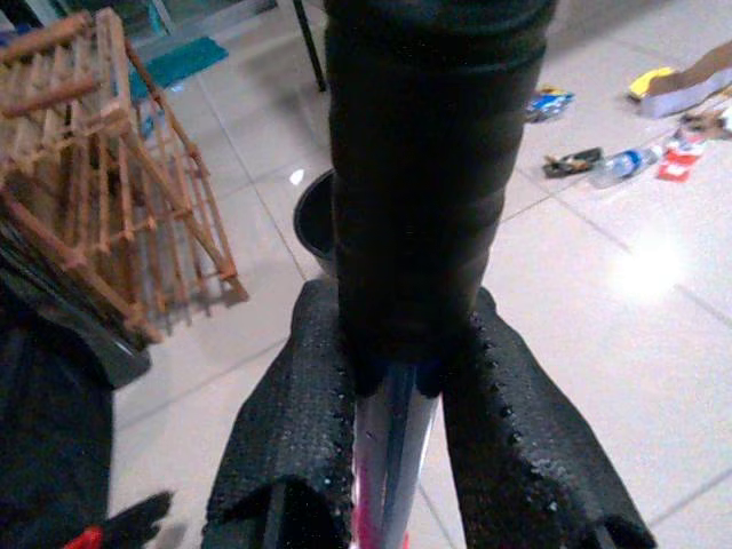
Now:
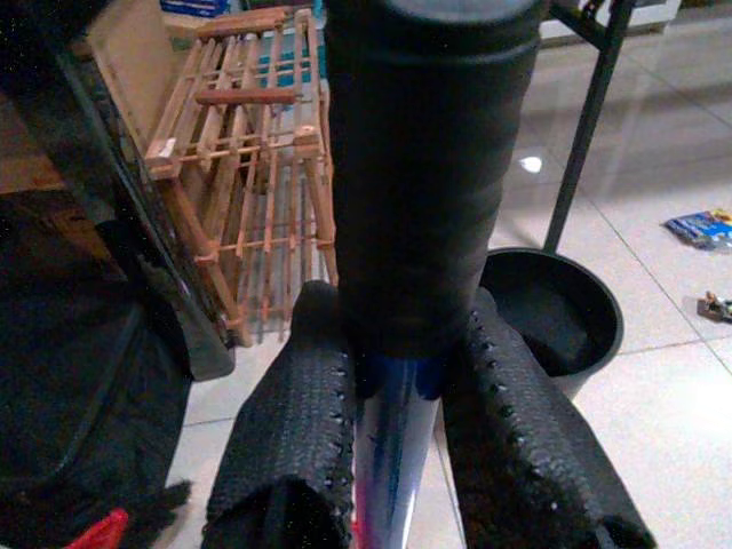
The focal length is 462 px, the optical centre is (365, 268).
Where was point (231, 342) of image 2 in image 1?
[142, 343]
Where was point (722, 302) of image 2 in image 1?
[559, 160]
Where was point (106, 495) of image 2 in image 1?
[45, 510]
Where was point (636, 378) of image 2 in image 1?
[504, 243]
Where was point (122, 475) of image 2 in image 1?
[54, 487]
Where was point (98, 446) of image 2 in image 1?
[13, 465]
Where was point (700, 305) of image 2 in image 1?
[545, 169]
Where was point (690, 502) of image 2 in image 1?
[563, 323]
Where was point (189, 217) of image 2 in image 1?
[39, 230]
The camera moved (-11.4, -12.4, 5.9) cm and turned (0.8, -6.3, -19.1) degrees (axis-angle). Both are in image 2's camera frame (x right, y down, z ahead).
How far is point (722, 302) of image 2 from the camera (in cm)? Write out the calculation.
In image 1: (559, 160)
Lens distortion: small
Corrected for the turn = (559, 160) rotated by (-0.8, 6.3, 19.1) degrees = (646, 242)
Parallax in x = 646 - 722 = -76 px
Pixels from centre = 646 - 365 = 281 px
Depth = (focal length * move right - pixels from centre * move ahead) / parallax = (462 * (-11.4) - 281 * 5.9) / (-76) = (-5266.8 - 1657.9) / (-76) = -6924.7 / (-76) = 91.1 cm
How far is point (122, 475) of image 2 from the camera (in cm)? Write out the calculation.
In image 1: (54, 487)
Lens distortion: small
Corrected for the turn = (54, 487) rotated by (-0.8, 6.3, 19.1) degrees = (71, 380)
Parallax in y = 380 - 475 = -95 px
Pixels from centre = 380 - 268 = 112 px
Depth = (focal length * move down - pixels from centre * move ahead) / parallax = (462 * (-12.4) - 112 * 5.9) / (-95) = (-5728.8 - 660.8) / (-95) = -6389.6 / (-95) = 67.3 cm
